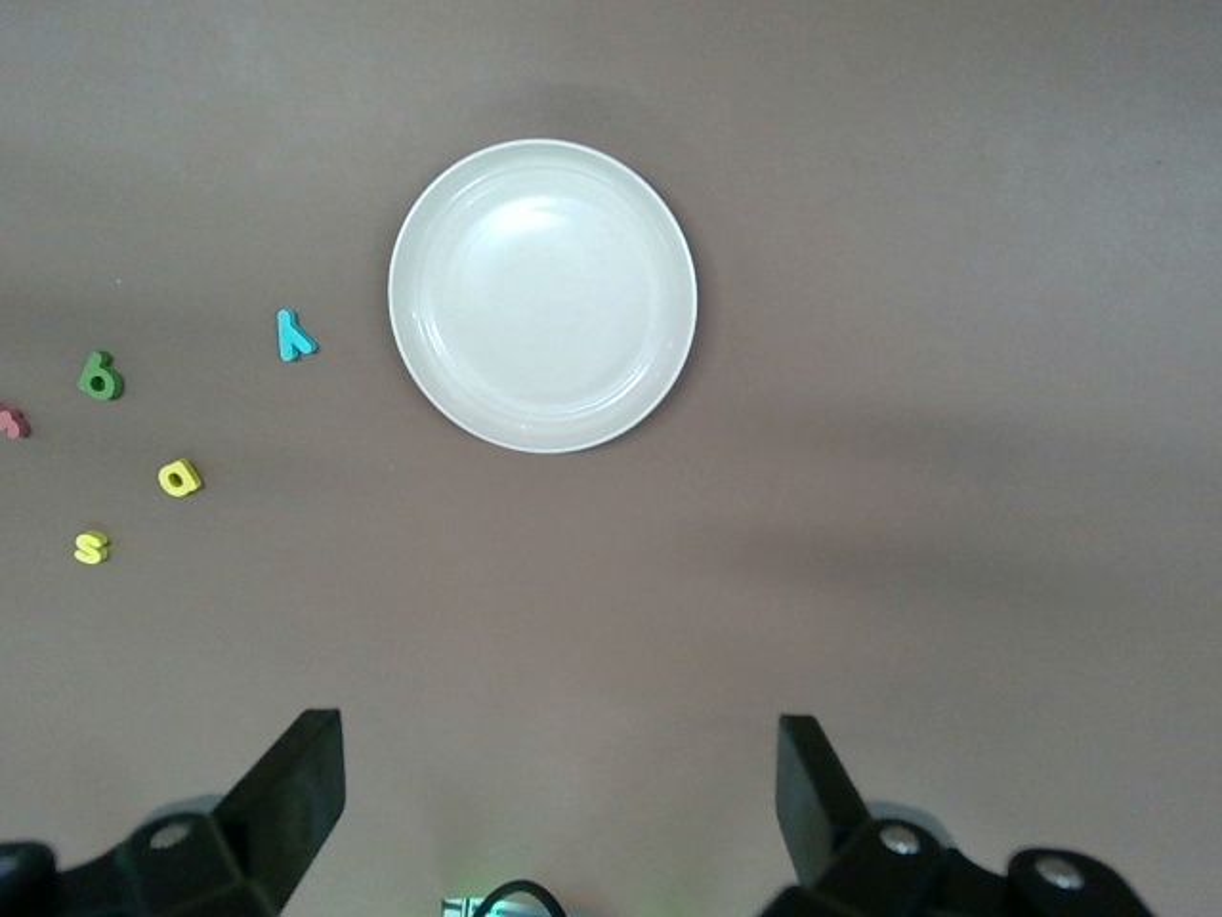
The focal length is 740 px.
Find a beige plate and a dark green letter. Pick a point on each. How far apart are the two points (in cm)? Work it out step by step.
Beige plate: at (543, 295), depth ≈ 49.3 cm
Dark green letter: at (100, 375), depth ≈ 52.0 cm
Offset in the image plane ≈ 32.1 cm
Depth offset = 52.0 - 49.3 = 2.7 cm
Total distance = sqrt(offset in the image plane^2 + depth offset^2) = sqrt(32.1^2 + 2.7^2) = 32.2 cm
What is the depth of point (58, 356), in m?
0.525
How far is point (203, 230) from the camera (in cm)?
49.4
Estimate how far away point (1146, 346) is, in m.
0.490
